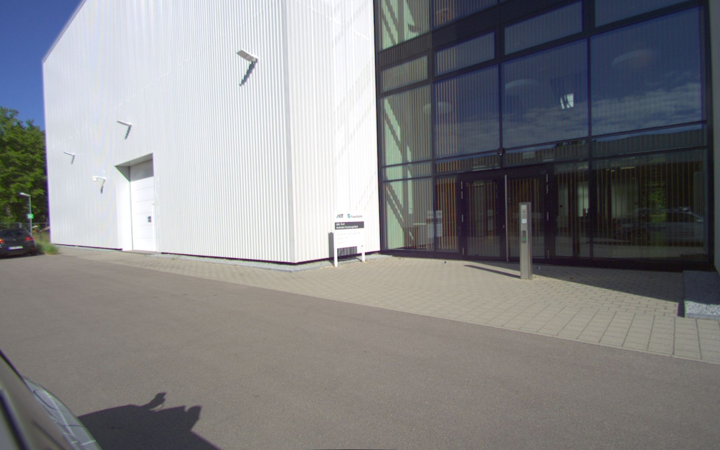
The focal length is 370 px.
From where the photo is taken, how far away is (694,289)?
5724 millimetres

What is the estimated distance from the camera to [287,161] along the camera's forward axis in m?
10.2

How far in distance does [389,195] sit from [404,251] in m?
2.18

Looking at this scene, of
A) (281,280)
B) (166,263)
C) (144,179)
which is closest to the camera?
(281,280)

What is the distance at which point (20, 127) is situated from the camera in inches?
1729

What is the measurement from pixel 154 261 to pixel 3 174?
39.5m

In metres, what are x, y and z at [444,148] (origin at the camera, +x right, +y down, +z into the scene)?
(2.75, -2.21, 11.34)

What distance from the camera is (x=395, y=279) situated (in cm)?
791

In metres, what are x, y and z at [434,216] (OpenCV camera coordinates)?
(2.52, -0.20, 11.80)

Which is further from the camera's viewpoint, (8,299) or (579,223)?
(579,223)

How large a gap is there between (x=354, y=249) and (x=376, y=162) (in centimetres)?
313

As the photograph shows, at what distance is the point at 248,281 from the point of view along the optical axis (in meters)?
8.36

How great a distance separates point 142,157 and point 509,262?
16.1 m

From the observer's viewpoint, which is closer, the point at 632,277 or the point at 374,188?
the point at 632,277

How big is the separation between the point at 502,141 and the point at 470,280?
4.43m

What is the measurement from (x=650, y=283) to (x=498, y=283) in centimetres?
252

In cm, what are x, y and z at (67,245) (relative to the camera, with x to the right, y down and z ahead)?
(-2048, 146, 2667)

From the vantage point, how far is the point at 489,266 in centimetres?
943

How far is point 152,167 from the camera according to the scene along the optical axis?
18.0 metres

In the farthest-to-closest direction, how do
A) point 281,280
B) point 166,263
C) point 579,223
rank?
1. point 166,263
2. point 579,223
3. point 281,280

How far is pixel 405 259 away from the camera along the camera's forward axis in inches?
457

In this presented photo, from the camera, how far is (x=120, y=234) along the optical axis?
777 inches

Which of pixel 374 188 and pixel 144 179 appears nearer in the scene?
pixel 374 188
